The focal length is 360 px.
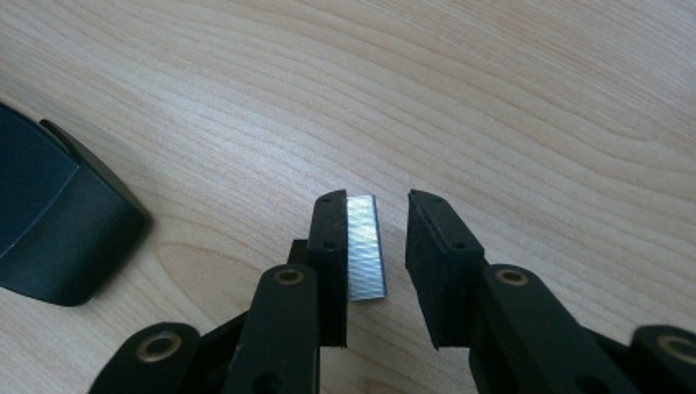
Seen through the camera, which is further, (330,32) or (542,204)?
(330,32)

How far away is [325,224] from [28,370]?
0.400ft

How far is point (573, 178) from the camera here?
0.438 feet

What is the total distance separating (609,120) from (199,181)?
0.162 metres

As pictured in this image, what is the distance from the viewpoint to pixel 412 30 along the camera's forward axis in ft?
0.502

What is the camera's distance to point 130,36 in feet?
0.514

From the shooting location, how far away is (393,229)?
130mm

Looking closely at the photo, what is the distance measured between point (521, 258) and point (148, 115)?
0.155 m

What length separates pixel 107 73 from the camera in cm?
15.2

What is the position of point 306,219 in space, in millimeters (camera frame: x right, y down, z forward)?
(-15, 8, 133)

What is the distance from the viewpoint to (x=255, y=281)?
127 mm

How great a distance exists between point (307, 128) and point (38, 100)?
11.6 centimetres

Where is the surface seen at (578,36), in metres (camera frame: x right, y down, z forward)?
(0.098, -0.068, 0.150)

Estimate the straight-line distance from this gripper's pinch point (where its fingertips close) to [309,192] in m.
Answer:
0.034

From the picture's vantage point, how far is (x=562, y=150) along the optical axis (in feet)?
0.449

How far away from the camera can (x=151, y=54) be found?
0.154 metres

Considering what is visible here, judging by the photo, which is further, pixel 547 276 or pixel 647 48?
pixel 647 48

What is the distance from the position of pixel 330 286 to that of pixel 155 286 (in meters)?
0.085

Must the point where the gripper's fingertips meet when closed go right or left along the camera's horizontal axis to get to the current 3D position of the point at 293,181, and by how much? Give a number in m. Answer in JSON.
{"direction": "left", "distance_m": 0.030}

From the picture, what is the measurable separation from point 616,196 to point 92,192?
18.8 centimetres

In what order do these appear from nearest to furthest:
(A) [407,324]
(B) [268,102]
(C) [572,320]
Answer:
(C) [572,320]
(A) [407,324]
(B) [268,102]

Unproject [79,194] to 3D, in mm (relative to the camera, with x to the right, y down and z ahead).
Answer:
(-92, -1, 122)

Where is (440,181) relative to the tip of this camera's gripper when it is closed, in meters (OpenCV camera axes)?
(0.026, -0.012, 0.023)

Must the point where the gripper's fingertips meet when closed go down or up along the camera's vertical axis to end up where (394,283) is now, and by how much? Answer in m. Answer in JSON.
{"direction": "down", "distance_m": 0.023}

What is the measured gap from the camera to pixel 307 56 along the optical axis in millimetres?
151

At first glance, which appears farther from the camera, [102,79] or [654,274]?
[102,79]

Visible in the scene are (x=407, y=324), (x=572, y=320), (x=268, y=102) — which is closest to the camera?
(x=572, y=320)
